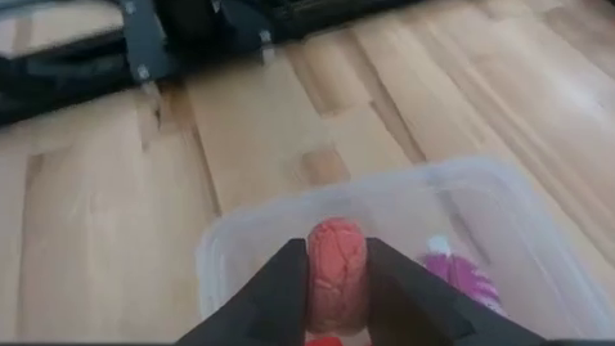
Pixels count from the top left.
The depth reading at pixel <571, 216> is 10.3 in.
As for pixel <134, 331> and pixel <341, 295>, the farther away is pixel <134, 331>.
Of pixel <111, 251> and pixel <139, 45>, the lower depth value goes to pixel <111, 251>.
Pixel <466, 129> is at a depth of 12.2 in.
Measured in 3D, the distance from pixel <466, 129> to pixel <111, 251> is 10.4 in.
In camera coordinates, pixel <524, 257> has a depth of 9.8 in.
